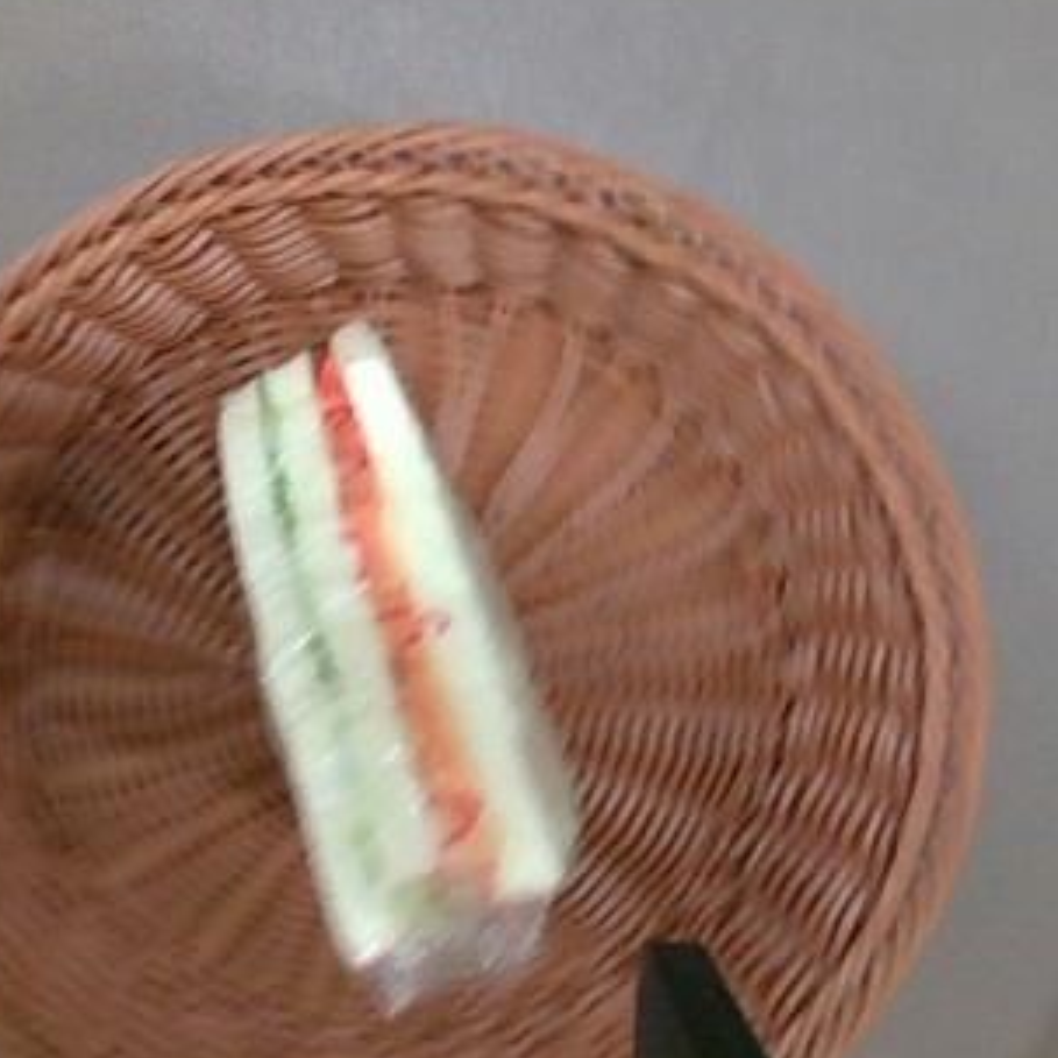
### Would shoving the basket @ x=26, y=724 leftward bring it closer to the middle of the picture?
no

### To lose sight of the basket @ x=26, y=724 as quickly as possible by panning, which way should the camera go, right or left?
right

